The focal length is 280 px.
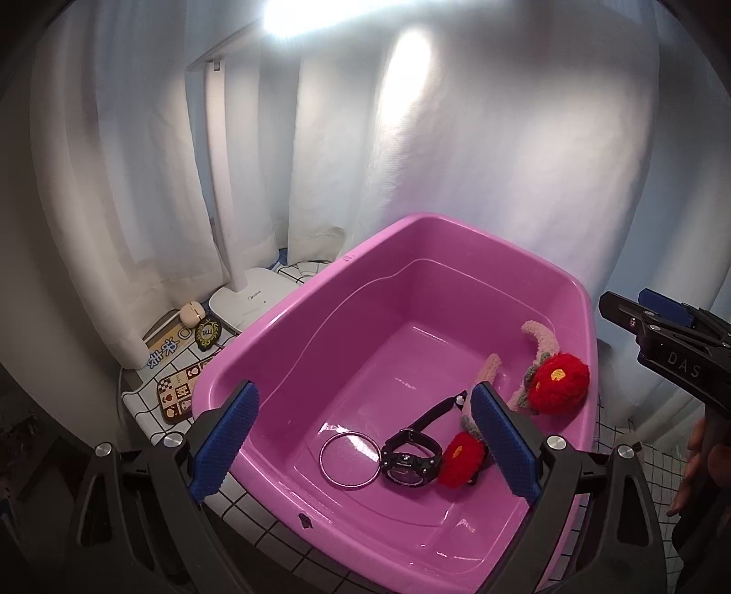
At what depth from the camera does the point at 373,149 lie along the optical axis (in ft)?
0.93

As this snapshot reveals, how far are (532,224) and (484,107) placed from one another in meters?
0.16

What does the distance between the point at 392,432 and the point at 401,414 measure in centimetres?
2.8

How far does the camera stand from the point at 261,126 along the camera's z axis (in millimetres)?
364

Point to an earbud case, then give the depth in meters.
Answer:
(191,313), 0.408 meters

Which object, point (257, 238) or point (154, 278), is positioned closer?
point (154, 278)

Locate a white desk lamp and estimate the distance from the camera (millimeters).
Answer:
(246, 302), 439 millimeters

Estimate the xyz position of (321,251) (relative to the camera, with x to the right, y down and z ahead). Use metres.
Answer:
(-0.084, -0.102, 0.530)

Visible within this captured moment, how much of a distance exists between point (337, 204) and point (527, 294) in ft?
1.12

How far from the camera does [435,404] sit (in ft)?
1.15

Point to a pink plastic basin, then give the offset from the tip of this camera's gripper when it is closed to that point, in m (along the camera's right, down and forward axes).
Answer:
(319, 279), offset (-0.038, -0.056, 0.101)

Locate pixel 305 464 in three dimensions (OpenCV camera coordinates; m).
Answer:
(-0.069, 0.183, 0.280)

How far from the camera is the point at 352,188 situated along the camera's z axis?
0.45 metres

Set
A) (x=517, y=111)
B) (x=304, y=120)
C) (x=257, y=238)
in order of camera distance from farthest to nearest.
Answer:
(x=257, y=238)
(x=304, y=120)
(x=517, y=111)

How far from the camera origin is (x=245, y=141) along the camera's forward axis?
13.19 inches

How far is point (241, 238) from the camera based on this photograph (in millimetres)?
426

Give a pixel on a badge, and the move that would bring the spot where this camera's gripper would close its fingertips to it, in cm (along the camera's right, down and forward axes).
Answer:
(208, 333), offset (-25.2, 1.1, 26.9)

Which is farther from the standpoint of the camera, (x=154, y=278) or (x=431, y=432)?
(x=154, y=278)

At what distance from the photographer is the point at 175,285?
399 mm

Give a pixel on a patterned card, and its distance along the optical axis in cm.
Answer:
(180, 393), 31.6 cm

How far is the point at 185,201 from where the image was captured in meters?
0.31

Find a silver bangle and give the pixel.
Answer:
[350,460]

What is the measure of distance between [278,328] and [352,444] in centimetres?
18.7
